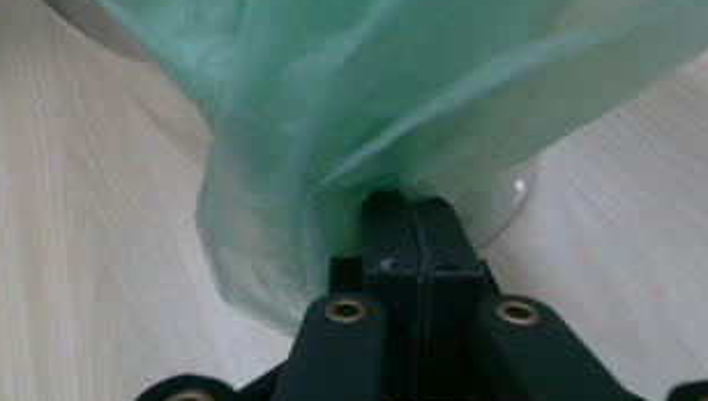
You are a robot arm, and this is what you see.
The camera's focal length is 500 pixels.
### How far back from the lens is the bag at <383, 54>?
~9.0 cm.

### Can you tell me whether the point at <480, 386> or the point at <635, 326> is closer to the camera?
The point at <480, 386>.

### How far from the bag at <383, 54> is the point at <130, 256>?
~18.3 cm.

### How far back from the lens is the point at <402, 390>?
~8.2 cm.

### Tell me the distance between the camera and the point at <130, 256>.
~22.9 cm.

